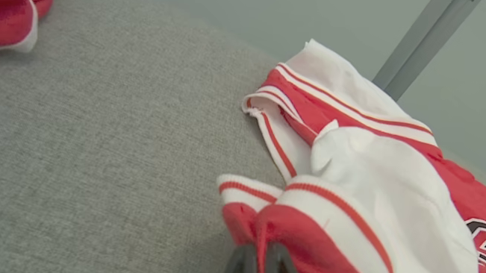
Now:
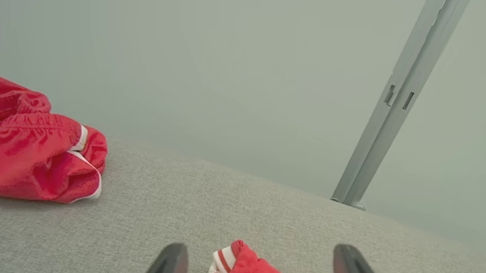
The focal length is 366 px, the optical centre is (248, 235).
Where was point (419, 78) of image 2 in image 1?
out of view
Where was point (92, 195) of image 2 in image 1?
[20, 45]
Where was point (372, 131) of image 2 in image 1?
[424, 25]
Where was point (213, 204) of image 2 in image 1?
[224, 90]
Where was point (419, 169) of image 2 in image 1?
[464, 85]
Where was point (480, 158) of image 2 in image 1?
out of view
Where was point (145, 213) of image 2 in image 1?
[115, 90]
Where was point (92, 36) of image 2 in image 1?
out of view
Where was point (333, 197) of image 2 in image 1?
hidden
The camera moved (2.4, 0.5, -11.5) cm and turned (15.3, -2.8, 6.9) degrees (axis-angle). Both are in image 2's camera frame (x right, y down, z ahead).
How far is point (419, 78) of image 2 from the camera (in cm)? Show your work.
In image 1: out of view, so can't triangulate
Depth by eye: about 70.9 cm
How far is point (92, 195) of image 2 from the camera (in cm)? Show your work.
In image 1: (20, 45)
Lens distortion: too large to triangulate
Depth by eye: about 31.0 cm
